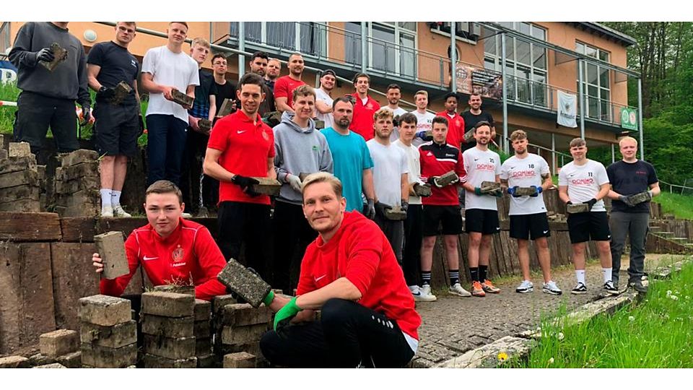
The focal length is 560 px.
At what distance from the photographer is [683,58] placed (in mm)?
8945

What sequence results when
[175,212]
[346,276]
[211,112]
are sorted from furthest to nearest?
[211,112] > [175,212] > [346,276]

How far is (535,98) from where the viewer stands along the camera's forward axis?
19484mm

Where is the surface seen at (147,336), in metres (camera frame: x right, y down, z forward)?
(-1.12, 0.80, 3.18)

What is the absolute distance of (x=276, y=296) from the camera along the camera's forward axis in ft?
10.6

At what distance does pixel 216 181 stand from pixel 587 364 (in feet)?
12.5

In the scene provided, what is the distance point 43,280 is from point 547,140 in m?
18.4

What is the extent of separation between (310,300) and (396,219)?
8.15 ft

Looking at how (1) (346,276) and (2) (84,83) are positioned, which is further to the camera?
(2) (84,83)

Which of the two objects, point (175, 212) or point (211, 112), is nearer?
point (175, 212)

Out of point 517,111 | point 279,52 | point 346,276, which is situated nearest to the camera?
point 346,276

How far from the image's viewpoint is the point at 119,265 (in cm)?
332

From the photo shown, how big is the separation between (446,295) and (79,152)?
4009 mm

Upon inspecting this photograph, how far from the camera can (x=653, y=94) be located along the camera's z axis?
11.9m

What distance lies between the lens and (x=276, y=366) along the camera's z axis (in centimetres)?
328

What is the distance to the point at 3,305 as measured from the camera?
3.61 metres

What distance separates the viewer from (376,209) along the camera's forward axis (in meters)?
5.34

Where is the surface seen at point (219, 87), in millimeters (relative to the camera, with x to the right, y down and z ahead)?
(-1393, -1172, 6160)

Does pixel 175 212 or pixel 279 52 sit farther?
pixel 279 52

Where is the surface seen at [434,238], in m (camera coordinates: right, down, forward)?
(0.97, 0.48, 6.19)

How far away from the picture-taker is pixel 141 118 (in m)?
5.26

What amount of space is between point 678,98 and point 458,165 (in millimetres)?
6306

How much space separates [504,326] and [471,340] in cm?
61
